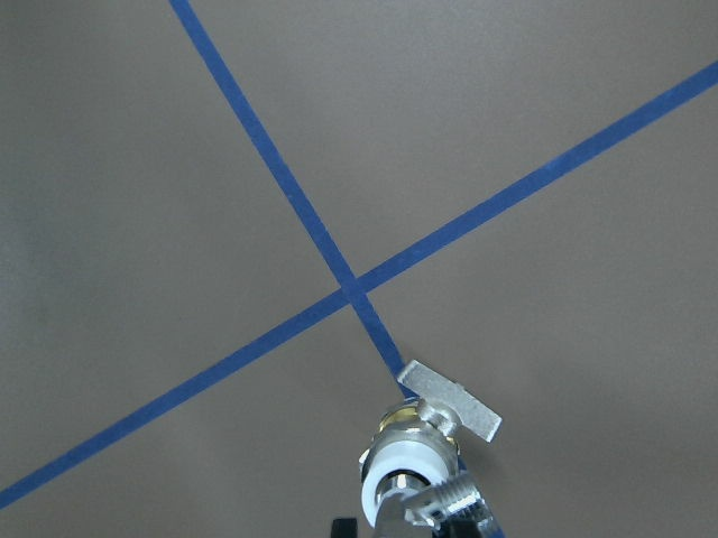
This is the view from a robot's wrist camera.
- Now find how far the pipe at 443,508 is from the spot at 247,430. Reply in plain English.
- roughly 17.2 centimeters
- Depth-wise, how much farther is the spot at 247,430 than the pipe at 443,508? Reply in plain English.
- I'd say 14.5 centimeters.
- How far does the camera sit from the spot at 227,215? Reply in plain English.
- 30.2 centimeters, roughly.
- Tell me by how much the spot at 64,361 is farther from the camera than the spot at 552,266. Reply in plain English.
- Around 4.7 centimeters, I think.
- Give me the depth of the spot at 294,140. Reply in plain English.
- Estimated at 29.6 centimeters.
